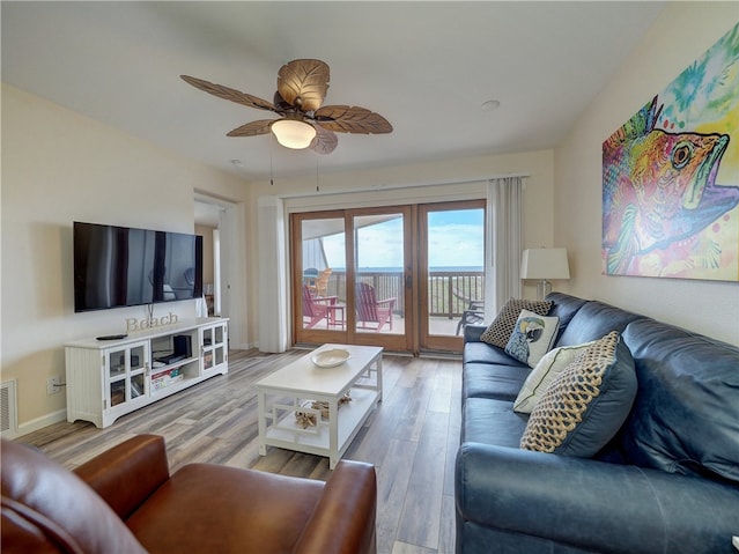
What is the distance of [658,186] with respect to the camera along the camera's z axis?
5.00ft

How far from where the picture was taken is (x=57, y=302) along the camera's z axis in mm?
2347

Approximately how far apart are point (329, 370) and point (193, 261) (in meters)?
2.21

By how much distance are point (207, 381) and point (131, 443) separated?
2364mm

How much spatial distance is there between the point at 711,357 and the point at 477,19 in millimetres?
1780

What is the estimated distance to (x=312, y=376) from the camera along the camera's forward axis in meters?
2.00

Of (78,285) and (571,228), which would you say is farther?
(571,228)

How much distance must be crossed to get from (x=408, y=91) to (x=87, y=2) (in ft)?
5.95

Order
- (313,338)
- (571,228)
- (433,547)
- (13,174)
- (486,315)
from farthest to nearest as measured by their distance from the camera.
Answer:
(313,338), (486,315), (571,228), (13,174), (433,547)

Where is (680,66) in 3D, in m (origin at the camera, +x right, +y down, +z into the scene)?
(1.43, -0.97, 1.40)

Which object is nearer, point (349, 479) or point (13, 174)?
point (349, 479)

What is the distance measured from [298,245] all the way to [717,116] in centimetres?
413

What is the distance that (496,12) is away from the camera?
1.54m

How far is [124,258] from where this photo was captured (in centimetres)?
264

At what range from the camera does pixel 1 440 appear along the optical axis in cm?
37

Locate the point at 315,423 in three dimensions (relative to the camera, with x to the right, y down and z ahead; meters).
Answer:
(-0.35, 0.96, 1.98)

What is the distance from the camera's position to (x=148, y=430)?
219 centimetres

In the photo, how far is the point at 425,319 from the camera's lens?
397 cm

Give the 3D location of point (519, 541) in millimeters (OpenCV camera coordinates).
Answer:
(405, 713, 819)

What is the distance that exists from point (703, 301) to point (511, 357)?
1.16m

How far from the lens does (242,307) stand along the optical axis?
173 inches

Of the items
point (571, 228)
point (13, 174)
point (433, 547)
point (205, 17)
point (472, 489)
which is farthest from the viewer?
point (571, 228)

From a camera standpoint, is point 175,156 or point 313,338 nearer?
point 175,156
